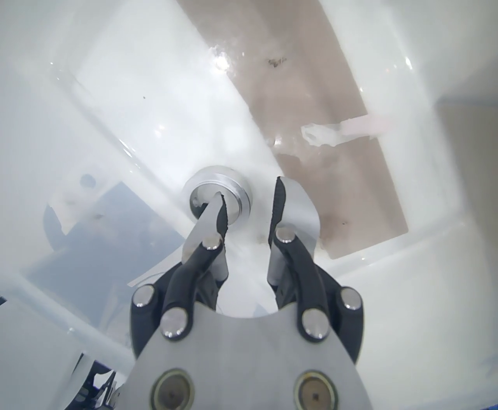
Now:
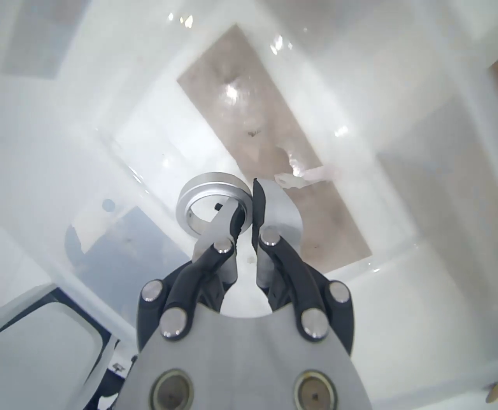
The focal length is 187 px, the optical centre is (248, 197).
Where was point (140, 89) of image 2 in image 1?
[113, 2]
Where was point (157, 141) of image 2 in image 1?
[137, 78]
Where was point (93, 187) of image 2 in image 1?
[55, 149]
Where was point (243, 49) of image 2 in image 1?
out of view
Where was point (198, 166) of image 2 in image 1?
[196, 115]
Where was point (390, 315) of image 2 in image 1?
[413, 298]
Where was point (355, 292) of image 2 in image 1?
[380, 275]
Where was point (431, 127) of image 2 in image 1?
[496, 72]
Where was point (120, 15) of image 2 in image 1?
out of view
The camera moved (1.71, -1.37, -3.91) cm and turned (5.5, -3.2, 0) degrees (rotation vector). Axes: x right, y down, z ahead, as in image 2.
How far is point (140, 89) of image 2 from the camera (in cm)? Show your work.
Match in image 1: (113, 2)
Lens distortion: too large to triangulate
Depth ≈ 14.6 cm
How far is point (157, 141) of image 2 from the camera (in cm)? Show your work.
Match in image 1: (137, 78)
Lens distortion: too large to triangulate
Depth ≈ 16.0 cm
